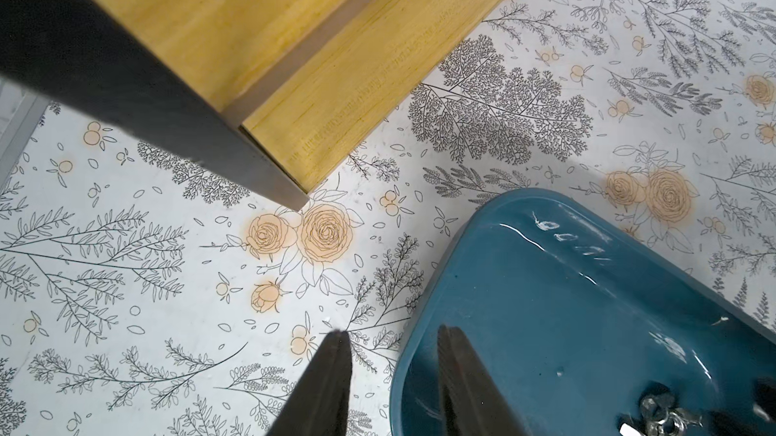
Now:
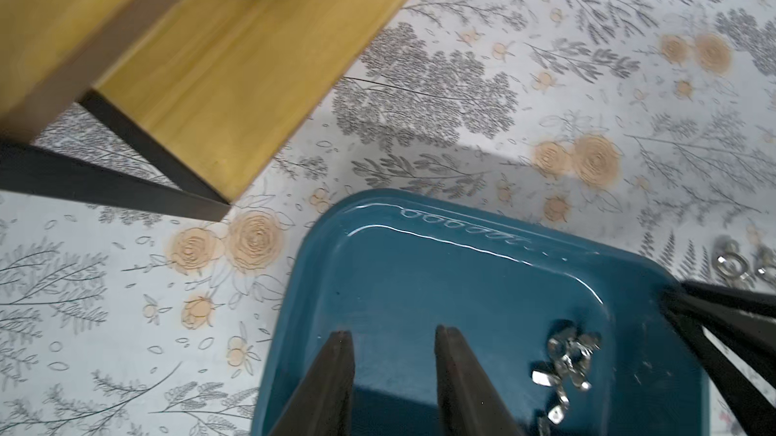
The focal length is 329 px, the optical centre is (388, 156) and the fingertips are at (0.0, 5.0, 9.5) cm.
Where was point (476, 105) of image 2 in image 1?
[550, 125]
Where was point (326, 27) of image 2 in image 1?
[411, 32]
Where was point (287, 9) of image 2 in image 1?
[375, 12]
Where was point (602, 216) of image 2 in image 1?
[672, 255]
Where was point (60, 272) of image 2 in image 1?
[144, 240]
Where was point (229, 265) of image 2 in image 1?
[299, 255]
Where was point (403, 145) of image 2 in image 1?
[475, 157]
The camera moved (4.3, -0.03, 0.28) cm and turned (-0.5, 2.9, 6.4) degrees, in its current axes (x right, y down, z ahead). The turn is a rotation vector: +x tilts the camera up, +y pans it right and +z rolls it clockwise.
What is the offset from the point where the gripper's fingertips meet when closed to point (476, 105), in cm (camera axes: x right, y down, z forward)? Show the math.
Match in image 1: (550, 125)
Lens distortion: small
With the camera's turn undone = (550, 125) rotated by (0.5, -2.9, -6.4) degrees = (526, 106)
Disparity in x = 526 - 476 = 50 px
Pixels from centre = 526 - 388 = 138 px
Depth = (focal length * move right - pixels from centre * move ahead) / disparity = (329 * 4.3 - 138 * 0.28) / 50 = (1414.7 - 38.64) / 50 = 1376.06 / 50 = 27.5 cm
Right of the camera ~ 7.3 cm
Down from the camera ~ -4.0 cm
From the fingertips = (right, down, depth) - fingertips = (7.3, -4.0, 27.5) - (0.0, 5.0, 9.5) = (7.3, -9.0, 18.0) cm
Between the fingers? no
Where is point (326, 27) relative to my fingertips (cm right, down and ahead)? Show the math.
Match in image 1: (411, 32)
Lens distortion: small
With the camera's turn undone = (411, 32) rotated by (0.5, -2.9, -6.4) degrees = (380, 28)
Disparity in x = 380 - 326 = 54 px
Pixels from centre = 380 - 388 = -8 px
Depth = (focal length * move right - pixels from centre * move ahead) / disparity = (329 * 4.3 - (-8) * 0.28) / 54 = (1414.7 - (-2.24)) / 54 = 1416.94 / 54 = 26.2 cm
Right of the camera ~ -4.9 cm
Down from the camera ~ -9.6 cm
From the fingertips = (right, down, depth) - fingertips = (-4.9, -9.6, 26.2) - (0.0, 5.0, 9.5) = (-4.9, -14.6, 16.7) cm
Between the fingers? no
